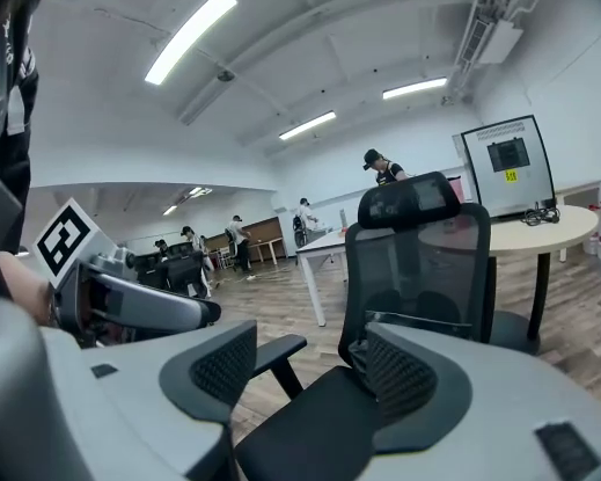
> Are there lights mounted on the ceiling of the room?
Yes, there are lit lights mounted on the ceiling.
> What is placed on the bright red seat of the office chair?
The chair's seat is black, not red.
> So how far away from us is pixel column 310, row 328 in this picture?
1.59 meters
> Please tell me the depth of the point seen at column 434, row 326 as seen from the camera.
0.36 meters
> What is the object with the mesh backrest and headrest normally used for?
It is an office chair, which is normally used for sitting at a desk or table.
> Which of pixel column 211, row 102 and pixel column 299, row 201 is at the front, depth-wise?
pixel column 211, row 102
